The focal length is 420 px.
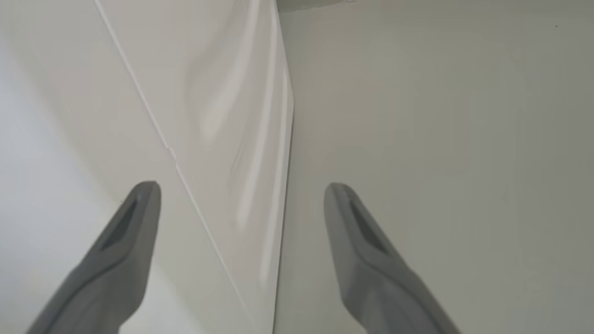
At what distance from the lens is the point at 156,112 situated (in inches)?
5.91

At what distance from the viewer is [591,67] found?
48.0 centimetres

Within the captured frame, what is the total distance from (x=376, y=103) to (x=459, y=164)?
0.369ft

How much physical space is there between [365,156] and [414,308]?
0.381 meters

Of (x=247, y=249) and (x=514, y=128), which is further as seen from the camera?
(x=514, y=128)

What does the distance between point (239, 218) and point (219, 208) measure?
0.137 feet

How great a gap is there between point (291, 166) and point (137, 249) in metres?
0.371

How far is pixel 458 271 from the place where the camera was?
14.70 inches

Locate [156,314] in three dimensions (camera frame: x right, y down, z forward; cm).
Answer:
(-6.2, 6.6, 18.3)

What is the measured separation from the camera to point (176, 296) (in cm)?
17.0

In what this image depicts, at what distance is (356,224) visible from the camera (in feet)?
0.307

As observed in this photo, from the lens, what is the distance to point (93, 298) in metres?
0.072

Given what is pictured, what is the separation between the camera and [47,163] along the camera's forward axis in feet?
0.348

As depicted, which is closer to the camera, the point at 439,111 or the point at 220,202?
the point at 220,202

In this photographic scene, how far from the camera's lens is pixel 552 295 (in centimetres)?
35.4

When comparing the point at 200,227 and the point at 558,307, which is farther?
the point at 558,307

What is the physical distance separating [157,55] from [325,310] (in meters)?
0.278

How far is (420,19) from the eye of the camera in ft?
1.848

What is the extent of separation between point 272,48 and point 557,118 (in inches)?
11.53

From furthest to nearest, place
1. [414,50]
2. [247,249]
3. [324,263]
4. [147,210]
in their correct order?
1. [414,50]
2. [324,263]
3. [247,249]
4. [147,210]

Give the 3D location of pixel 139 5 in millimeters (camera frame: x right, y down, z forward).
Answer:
(-56, -57, 137)

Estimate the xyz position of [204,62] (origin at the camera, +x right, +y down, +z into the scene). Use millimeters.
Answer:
(-46, -52, 202)

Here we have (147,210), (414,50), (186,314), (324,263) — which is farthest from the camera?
(414,50)
